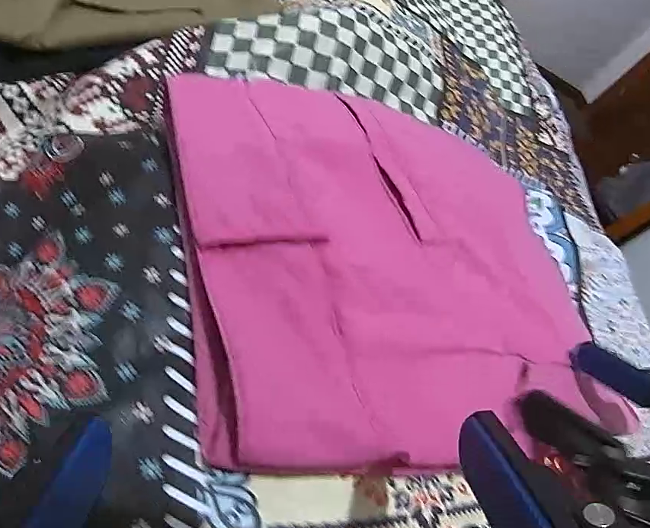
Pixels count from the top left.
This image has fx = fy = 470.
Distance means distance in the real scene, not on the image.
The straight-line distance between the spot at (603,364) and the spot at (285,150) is 7.9 in.
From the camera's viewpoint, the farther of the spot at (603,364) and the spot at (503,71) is the spot at (503,71).
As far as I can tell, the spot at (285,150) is 8.3 in from the camera.
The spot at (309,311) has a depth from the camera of 6.7 in.
